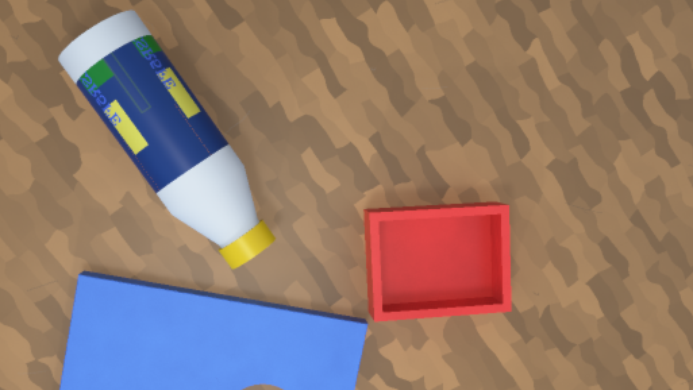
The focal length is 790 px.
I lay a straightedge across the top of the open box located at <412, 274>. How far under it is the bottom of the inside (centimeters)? 2.3
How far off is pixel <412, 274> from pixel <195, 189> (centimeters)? 14.2
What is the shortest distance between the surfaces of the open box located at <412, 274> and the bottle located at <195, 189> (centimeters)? 5.3
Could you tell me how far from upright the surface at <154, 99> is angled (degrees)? 73
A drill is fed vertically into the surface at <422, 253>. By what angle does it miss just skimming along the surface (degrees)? 90
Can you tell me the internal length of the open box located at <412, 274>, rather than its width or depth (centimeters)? 7.1
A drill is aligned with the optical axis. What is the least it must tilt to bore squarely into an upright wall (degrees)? 83
